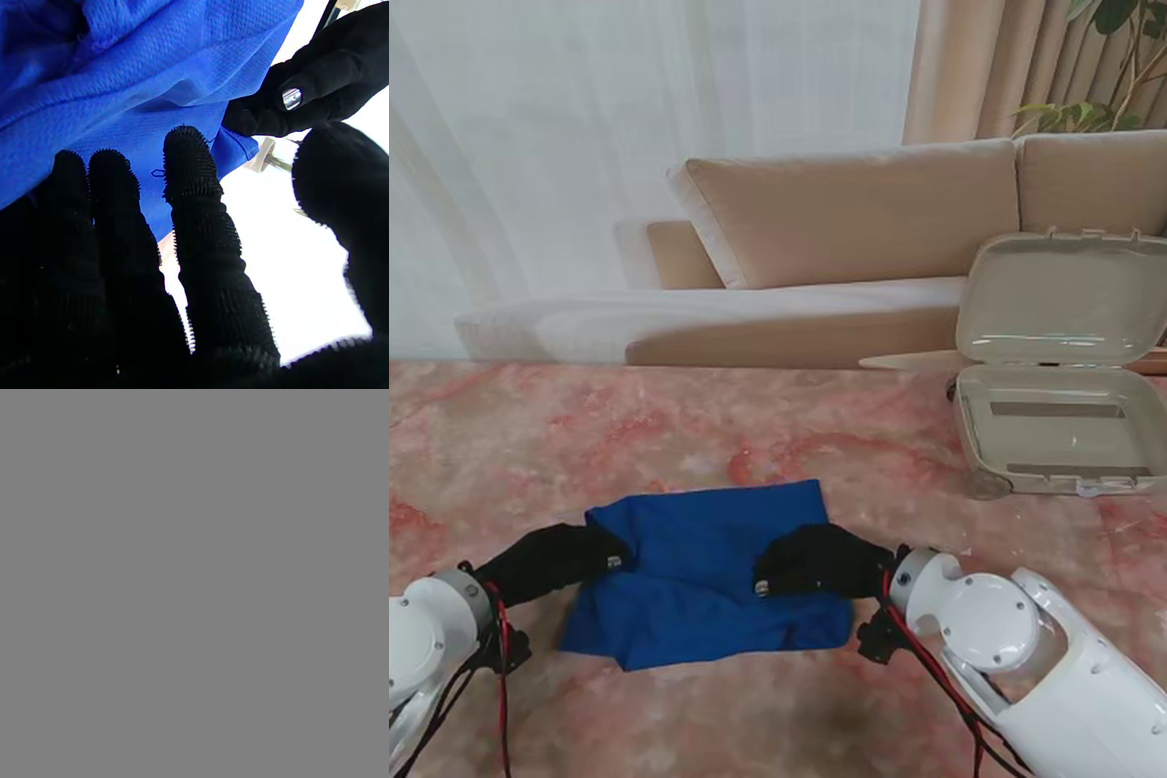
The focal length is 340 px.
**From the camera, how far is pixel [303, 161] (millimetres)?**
Around 83 millimetres.

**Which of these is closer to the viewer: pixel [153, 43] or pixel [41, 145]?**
Pixel [41, 145].

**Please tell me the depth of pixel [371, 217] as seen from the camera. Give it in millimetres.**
Around 69 millimetres.

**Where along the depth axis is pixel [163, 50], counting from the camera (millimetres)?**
Around 118 millimetres.

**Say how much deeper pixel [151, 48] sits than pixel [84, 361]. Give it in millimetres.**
Around 41 millimetres.

